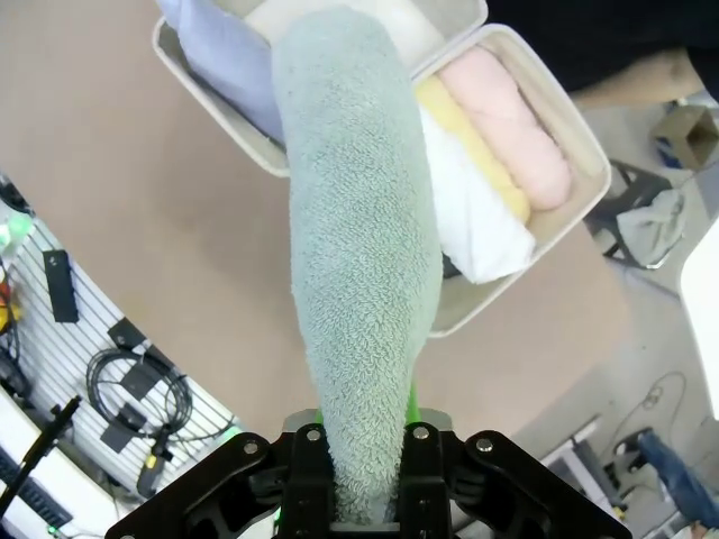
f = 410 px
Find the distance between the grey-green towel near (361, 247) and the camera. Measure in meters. 0.120 m.
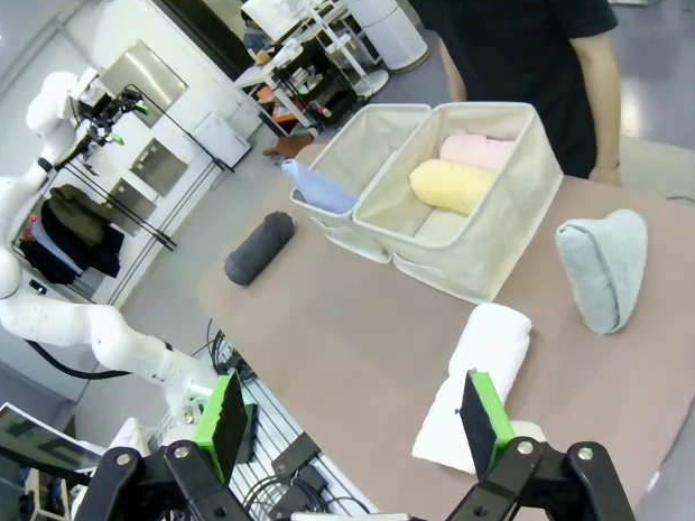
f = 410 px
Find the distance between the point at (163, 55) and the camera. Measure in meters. 3.573 m.
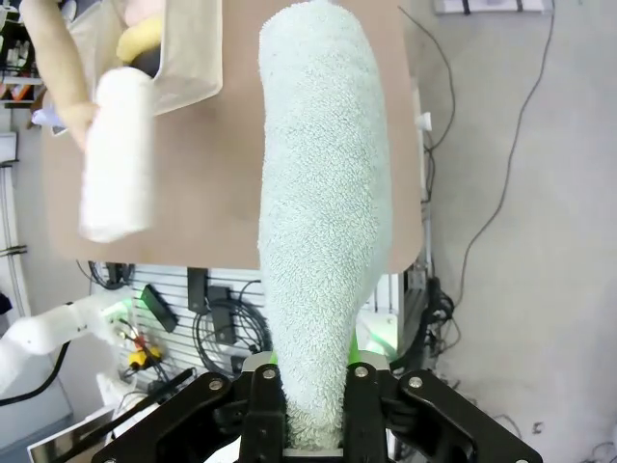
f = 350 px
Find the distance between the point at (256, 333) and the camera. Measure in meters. 0.812 m.
